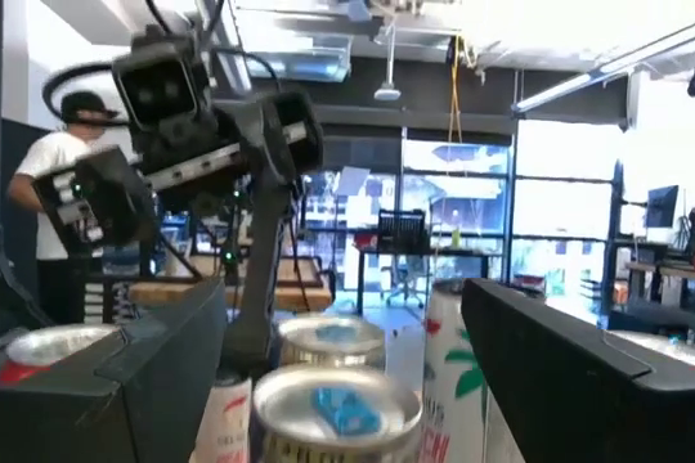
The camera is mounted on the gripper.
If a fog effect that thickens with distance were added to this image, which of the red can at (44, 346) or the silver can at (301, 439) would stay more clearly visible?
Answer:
the silver can
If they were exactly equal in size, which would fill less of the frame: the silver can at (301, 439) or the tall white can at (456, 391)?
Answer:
the tall white can
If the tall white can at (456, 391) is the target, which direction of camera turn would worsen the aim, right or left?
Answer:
left
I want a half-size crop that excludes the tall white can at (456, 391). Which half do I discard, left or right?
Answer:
right
